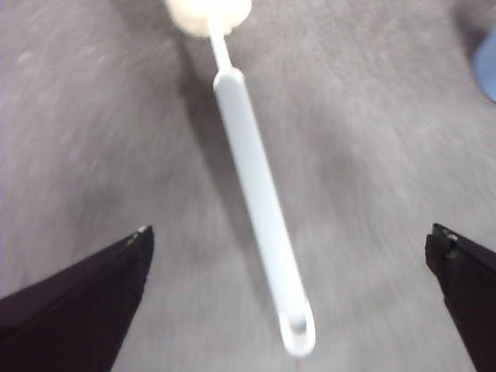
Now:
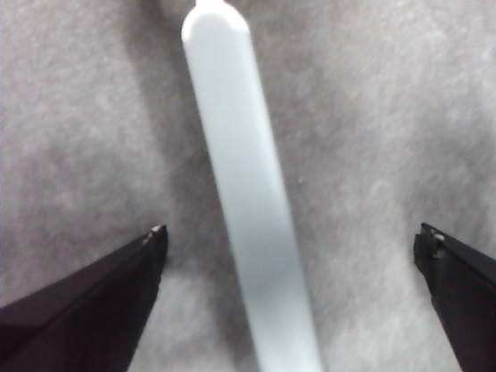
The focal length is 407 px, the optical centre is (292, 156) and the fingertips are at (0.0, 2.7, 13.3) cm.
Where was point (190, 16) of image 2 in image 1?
[217, 76]
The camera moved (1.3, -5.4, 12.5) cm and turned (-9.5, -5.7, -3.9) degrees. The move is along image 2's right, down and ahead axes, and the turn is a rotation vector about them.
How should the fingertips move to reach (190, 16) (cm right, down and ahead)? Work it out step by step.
In image 1: (217, 76)
Lens distortion: small
Without the rotation = (217, 76) rotated by (9.5, 5.7, 3.9) degrees = (264, 1)
Disparity in x = 264 − 190 = 74 px
Pixels from centre = 264 − 292 = -28 px
Depth = (focal length × move right − pixels from centre × move ahead) ÷ disparity = (407 × 1.3 − (-28) × 12.5) ÷ 74 = (529.1 − (-350)) ÷ 74 = 879.1 ÷ 74 = 11.9 cm
Right of the camera = (x − centre x) × depth ÷ focal length = (190 − 292) × 11.9 ÷ 407 = -3.0 cm
Down from the camera = (y − centre y) × depth ÷ focal length = (16 − 156) × 11.9 ÷ 407 = -4.1 cm
Offset = (right, down, depth) − fingertips = (-3.0, -4.1, 11.9) − (0.0, 2.7, 13.3) = (-3.0, -6.8, -1.4) cm
If I closed now, would that point be between the fingertips? no
